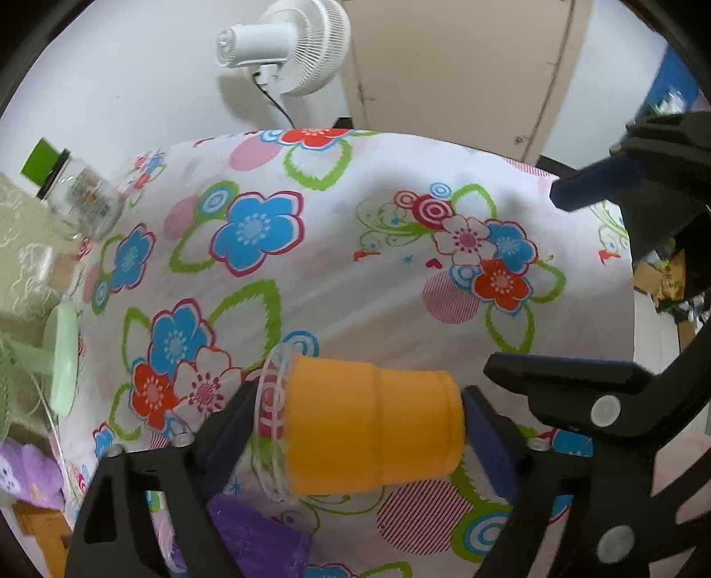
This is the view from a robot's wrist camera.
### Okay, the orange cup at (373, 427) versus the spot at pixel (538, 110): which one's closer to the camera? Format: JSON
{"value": "orange cup at (373, 427)"}

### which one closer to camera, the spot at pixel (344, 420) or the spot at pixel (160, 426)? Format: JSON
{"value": "spot at pixel (344, 420)"}

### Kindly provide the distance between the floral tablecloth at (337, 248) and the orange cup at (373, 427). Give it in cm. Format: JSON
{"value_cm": 12.4}

